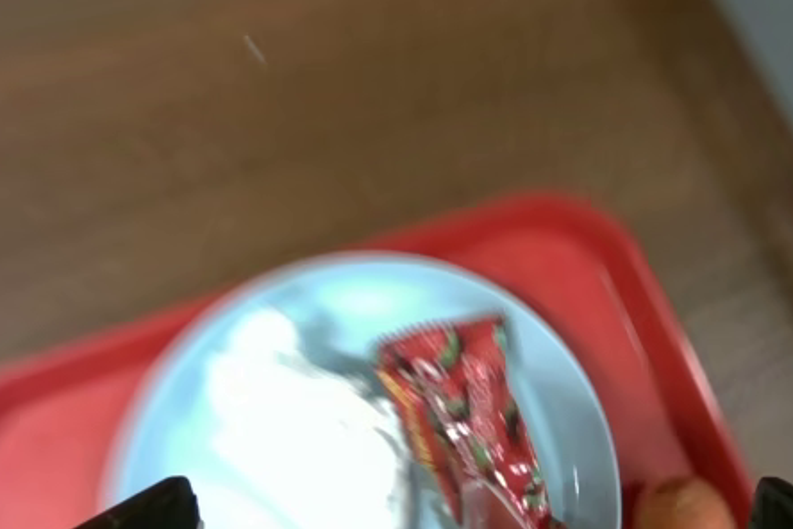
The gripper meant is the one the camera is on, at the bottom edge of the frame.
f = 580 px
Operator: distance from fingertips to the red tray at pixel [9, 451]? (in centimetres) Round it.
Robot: 21 cm.
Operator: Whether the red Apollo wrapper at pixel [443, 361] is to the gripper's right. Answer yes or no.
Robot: No.
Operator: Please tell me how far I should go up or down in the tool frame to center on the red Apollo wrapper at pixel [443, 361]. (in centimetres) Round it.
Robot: Down by 5 cm.
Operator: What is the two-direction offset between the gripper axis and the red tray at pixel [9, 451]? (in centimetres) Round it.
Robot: Left by 18 cm / down by 7 cm.
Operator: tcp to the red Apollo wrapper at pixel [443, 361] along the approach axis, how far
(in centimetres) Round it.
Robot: 12 cm.
